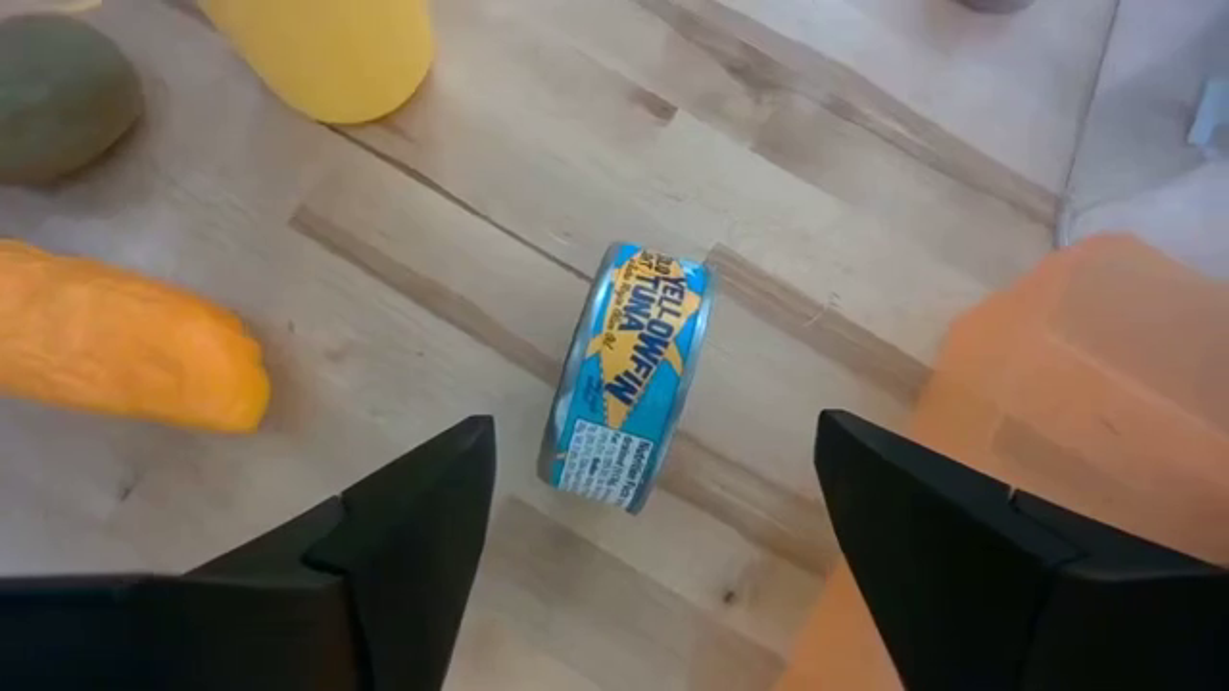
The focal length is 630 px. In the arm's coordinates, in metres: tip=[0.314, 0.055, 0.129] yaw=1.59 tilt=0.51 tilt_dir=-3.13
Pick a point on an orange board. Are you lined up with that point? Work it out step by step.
Orange board: pixel (1076, 384)
Going straight down, the gripper lands at: (650, 442)
Error right in the image ≈ 0.186 m
Error up in the image ≈ 0.022 m
Image right, in the arm's axes = (cos(yaw), sin(yaw)) = (cos(1.59), sin(1.59)) = (-0.019, 1.000)
Image up, in the arm's axes = (-sin(yaw), cos(yaw)) = (-1.000, -0.019)
Move = error right * image right + error up * image up = 0.186 * (-0.019, 1.000) + 0.022 * (-1.000, -0.019) = (-0.026, 0.186) m
New position = tip + move = (0.314, 0.055) + (-0.026, 0.186) = (0.288, 0.241) m
Length of the move = sqrt((-0.026)^2 + 0.186^2) = 0.188 m
Lined up (within 0.02 m)? 0.188 >= 0.02, so no
